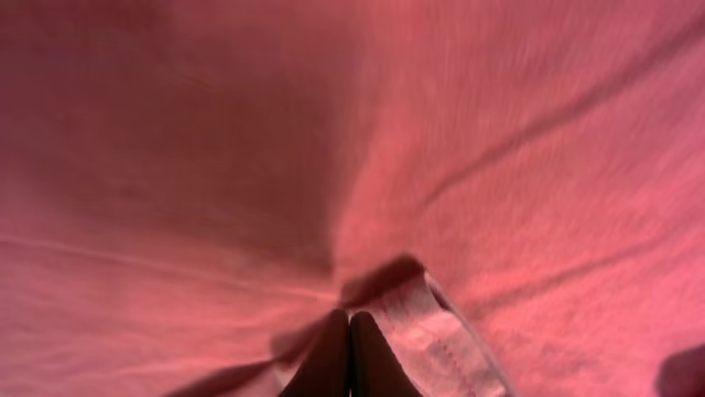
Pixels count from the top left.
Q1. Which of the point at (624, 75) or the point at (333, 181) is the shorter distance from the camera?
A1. the point at (624, 75)

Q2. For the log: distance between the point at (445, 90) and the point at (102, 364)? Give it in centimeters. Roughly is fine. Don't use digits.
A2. nineteen centimetres

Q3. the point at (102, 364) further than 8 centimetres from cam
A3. yes

